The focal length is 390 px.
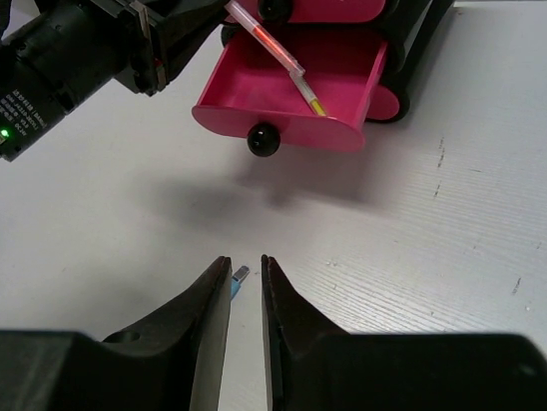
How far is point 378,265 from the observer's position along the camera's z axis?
345 mm

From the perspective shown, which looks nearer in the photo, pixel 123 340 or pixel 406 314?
pixel 123 340

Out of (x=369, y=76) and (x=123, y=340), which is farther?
(x=369, y=76)

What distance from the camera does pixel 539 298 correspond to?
0.290m

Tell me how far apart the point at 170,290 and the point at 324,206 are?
0.184 m

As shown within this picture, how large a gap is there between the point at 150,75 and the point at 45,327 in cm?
33.4

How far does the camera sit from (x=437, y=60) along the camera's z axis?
1.459 feet

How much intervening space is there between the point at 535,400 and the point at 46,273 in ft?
1.834

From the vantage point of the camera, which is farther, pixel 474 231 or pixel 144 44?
pixel 474 231

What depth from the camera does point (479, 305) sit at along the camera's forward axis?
0.986 feet

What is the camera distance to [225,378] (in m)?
0.338

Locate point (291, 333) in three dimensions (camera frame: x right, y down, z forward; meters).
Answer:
(0.004, 0.025, 0.077)

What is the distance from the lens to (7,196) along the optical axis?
2.016ft

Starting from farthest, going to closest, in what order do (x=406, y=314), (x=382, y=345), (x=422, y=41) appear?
1. (x=422, y=41)
2. (x=406, y=314)
3. (x=382, y=345)

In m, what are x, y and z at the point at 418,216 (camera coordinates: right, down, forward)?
(0.131, 0.010, 0.356)

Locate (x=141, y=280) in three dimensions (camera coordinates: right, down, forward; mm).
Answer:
(-148, 84, 429)

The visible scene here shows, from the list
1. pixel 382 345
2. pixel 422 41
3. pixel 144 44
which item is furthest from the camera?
pixel 422 41

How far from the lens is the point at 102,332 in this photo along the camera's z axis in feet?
1.342

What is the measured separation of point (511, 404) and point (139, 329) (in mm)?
67

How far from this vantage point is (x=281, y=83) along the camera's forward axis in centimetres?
40.8

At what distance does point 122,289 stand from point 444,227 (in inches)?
13.39

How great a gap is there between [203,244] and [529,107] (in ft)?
1.146

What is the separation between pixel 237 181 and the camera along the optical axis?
45.6 cm
